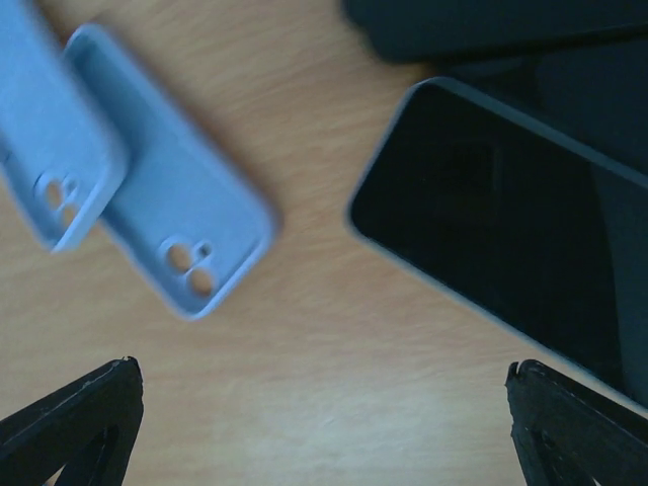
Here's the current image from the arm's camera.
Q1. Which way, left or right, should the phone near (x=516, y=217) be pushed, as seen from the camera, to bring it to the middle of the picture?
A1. Left.

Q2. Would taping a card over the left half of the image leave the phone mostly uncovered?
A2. Yes.

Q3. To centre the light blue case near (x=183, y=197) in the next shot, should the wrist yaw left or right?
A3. Left.

